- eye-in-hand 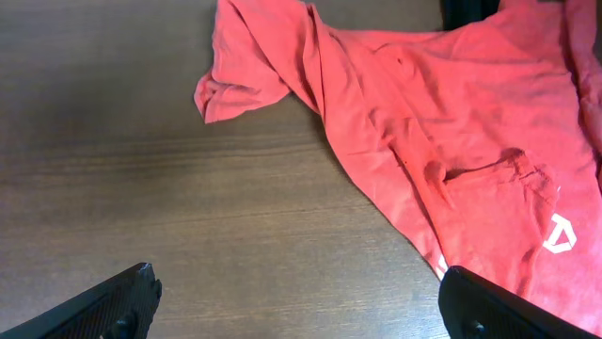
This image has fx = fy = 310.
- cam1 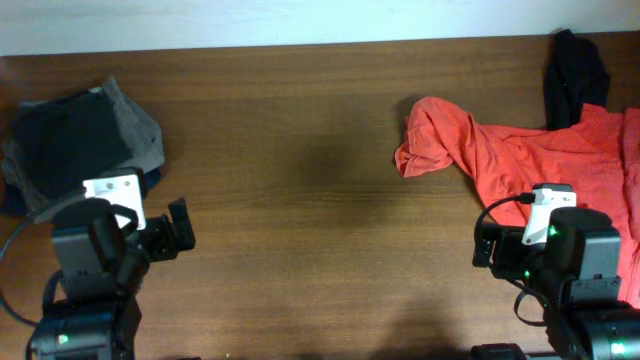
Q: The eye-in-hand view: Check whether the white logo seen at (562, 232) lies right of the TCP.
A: yep
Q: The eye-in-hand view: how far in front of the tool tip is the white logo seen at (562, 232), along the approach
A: 0.191m
